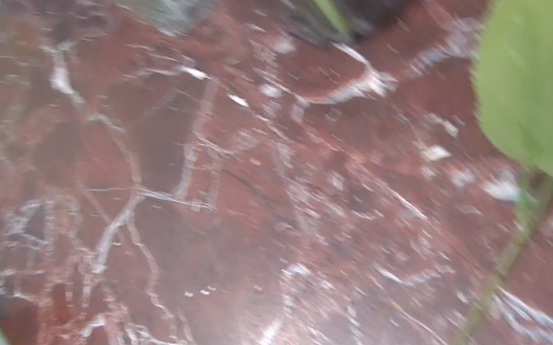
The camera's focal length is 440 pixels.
How far does the camera sit from the spot at (4, 97)? Measure in centimetres.
Answer:
52.3 cm
What distance separates the spot at (176, 218) from the camera? Measure in centimetres.
Answer:
34.3 cm
Is the spot at (37, 56) less than 22 cm away from where the picture was taken?
Answer:
no
Estimate the real-world distance between the spot at (427, 323) and the spot at (4, 97). Measure in centimetres.
Answer:
52.8 cm
If you measured straight from the spot at (176, 218) to the spot at (99, 330) with a ruler, what would you get? Measure in centimetres.
Answer:
11.9 cm
